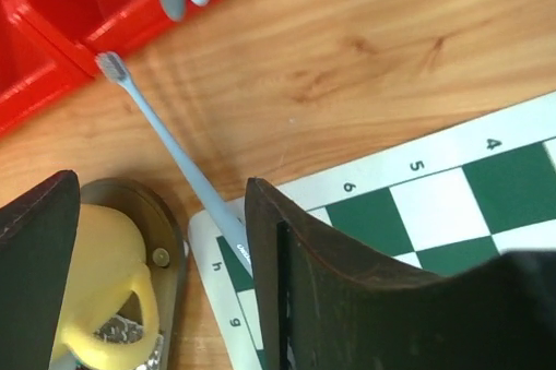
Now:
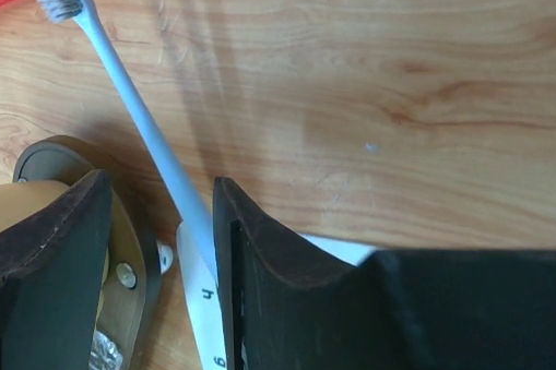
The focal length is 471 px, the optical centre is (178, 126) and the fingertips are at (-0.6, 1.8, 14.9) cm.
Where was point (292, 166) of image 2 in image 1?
[256, 148]
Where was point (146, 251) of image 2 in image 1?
[175, 233]
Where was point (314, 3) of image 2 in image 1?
[245, 58]
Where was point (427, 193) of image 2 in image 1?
[325, 133]
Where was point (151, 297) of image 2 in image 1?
[181, 275]
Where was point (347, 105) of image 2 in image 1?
[275, 102]
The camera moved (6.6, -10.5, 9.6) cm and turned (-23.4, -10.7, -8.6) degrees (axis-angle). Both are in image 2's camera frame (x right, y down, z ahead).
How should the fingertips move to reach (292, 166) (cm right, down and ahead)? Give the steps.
In image 1: (256, 148)
Lens distortion: small
Corrected for the turn = (256, 148) rotated by (23.4, 10.7, 8.6) degrees = (370, -36)
Disparity in y = -36 - 166 = -202 px
Pixels from centre = -36 - 126 = -162 px
Depth = (focal length · move down - pixels from centre · move ahead) / disparity = (471 · (-10.5) - (-162) · 9.6) / (-202) = (-4945.5 - (-1555.2)) / (-202) = -3390.3 / (-202) = 16.8 cm
Right of the camera = (x - centre x) · depth / focal length = (292 - 178) · 16.8 / 471 = 4.1 cm
Down from the camera = (y - centre y) · depth / focal length = (166 - 126) · 16.8 / 471 = 1.4 cm
Offset = (right, down, depth) - fingertips = (4.1, 1.4, 16.8) - (-0.6, 1.8, 14.9) = (4.7, -0.4, 1.9) cm
Would closing now pinch that exact spot? maybe
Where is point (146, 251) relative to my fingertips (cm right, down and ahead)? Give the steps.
In image 1: (175, 233)
Lens distortion: small
Corrected for the turn = (175, 233) rotated by (23.4, 10.7, 8.6) degrees = (263, 43)
Disparity in y = 43 - 251 = -208 px
Pixels from centre = 43 - 126 = -83 px
Depth = (focal length · move down - pixels from centre · move ahead) / disparity = (471 · (-10.5) - (-83) · 9.6) / (-208) = (-4945.5 - (-796.8)) / (-208) = -4148.7 / (-208) = 19.9 cm
Right of the camera = (x - centre x) · depth / focal length = (146 - 178) · 19.9 / 471 = -1.4 cm
Down from the camera = (y - centre y) · depth / focal length = (251 - 126) · 19.9 / 471 = 5.3 cm
Offset = (right, down, depth) - fingertips = (-1.4, 5.3, 19.9) - (-0.6, 1.8, 14.9) = (-0.8, 3.5, 5.0) cm
Would closing now pinch that exact spot? no
